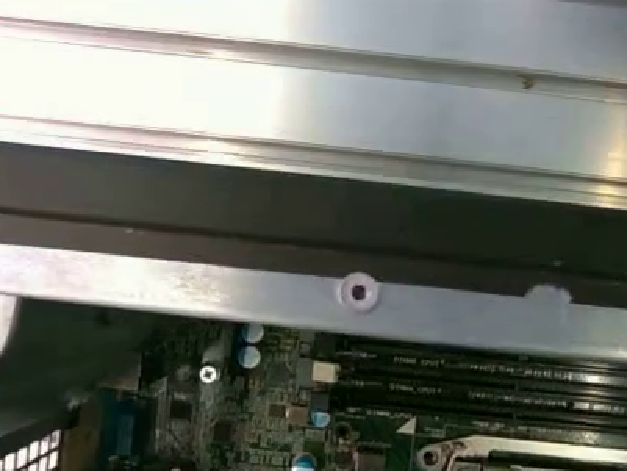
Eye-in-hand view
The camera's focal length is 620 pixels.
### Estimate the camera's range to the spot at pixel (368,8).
About 25.3cm from the camera.

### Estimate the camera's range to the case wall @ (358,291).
About 7.5cm from the camera.

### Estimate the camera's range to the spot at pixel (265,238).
About 7.6cm from the camera.

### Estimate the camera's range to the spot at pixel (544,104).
About 25.0cm from the camera.

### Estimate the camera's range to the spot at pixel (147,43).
About 25.7cm from the camera.

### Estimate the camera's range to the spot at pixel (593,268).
About 7.2cm from the camera.

